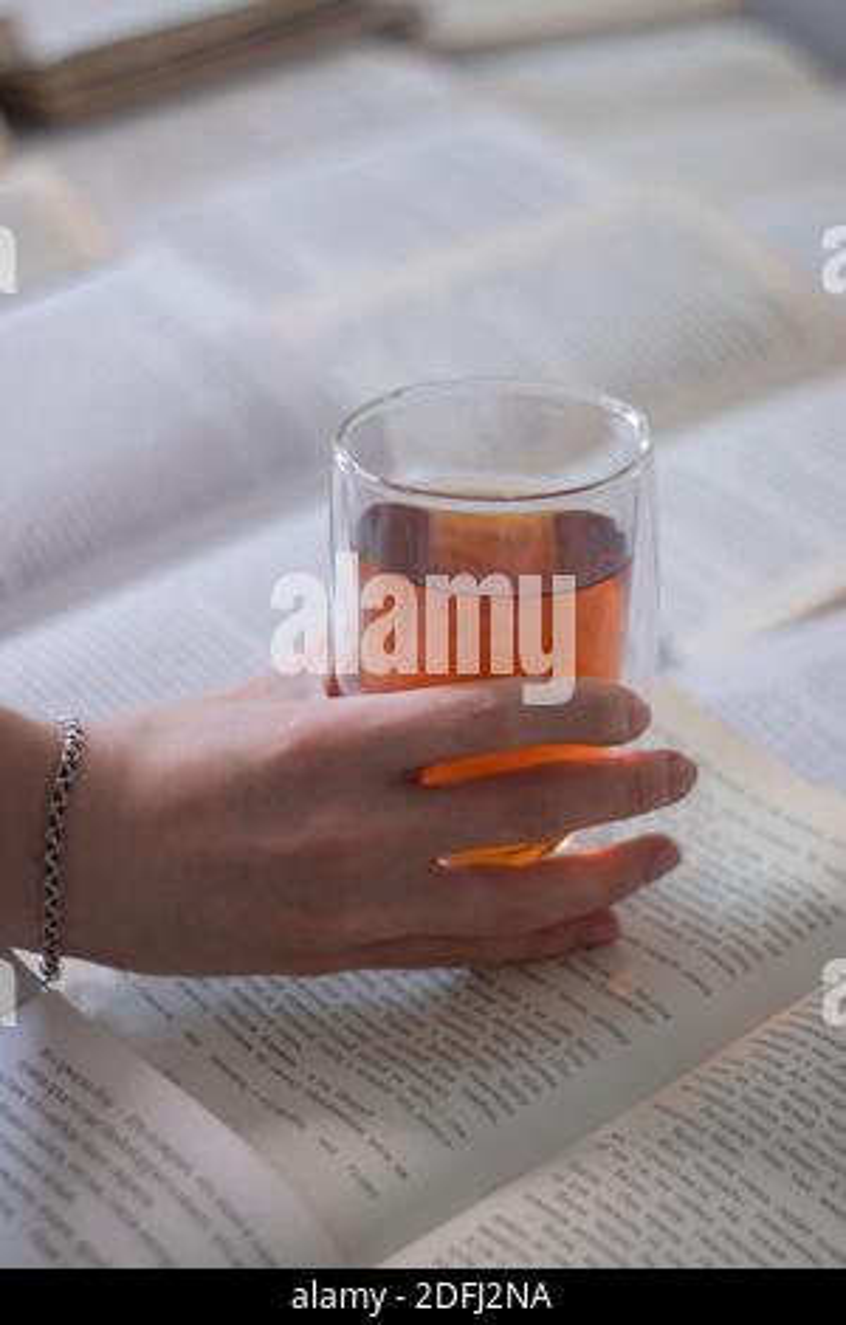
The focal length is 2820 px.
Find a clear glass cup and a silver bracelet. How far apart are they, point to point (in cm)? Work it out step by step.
Clear glass cup: at (497, 551), depth ≈ 68.5 cm
Silver bracelet: at (57, 847), depth ≈ 68.1 cm
Difference in the image plane ≈ 12.8 cm
Depth difference = 68.5 - 68.1 = 0.4 cm
Distance = √(difference in the image plane² + depth difference²) = √(12.8² + 0.4²) = 12.8 cm
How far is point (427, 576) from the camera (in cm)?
68.8
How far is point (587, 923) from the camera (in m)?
0.706
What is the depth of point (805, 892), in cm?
72.2
